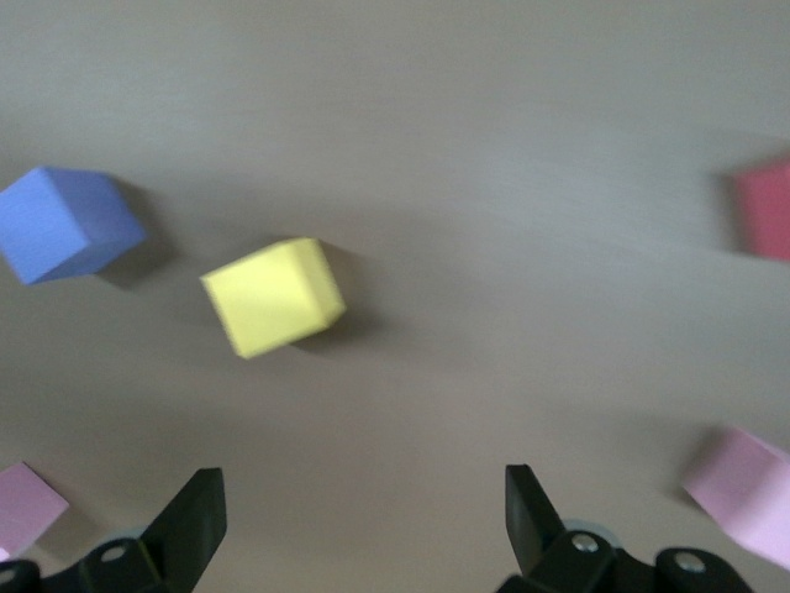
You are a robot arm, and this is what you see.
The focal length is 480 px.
**Pushing the yellow block at x=270, y=295 from its left side in the image, would it travel toward the middle or the edge of the photo?**
the middle

**Seen by the camera, which item is not farther left, the red cube at x=765, y=209 or the yellow block at x=270, y=295?**
the red cube

**Suppose the gripper grabbed at its current spot and missed the mauve-pink block at x=26, y=507; from the camera's view, was the miss to the left or right of the mauve-pink block at x=26, y=507?**
right

**Would moving the red cube at x=765, y=209 a bit to the right, as the camera sees it, bring it sideways closer to the mauve-pink block at x=26, y=507?**
no

**Turning the image 90 degrees counterclockwise, in which half would the purple block at x=68, y=221 land, top or bottom?**
bottom

**In a mirror-image copy of the picture, is the purple block at x=68, y=221 farther left than the lighter pink cube at x=741, y=487?**
no

